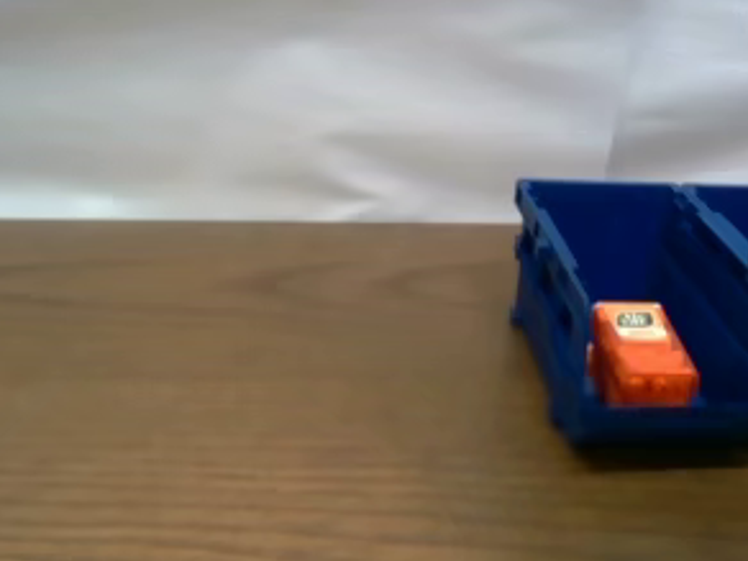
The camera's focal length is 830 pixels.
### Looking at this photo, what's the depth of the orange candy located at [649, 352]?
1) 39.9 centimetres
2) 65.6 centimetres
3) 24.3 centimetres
1)

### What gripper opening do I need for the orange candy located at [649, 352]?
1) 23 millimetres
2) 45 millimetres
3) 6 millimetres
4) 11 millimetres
2)

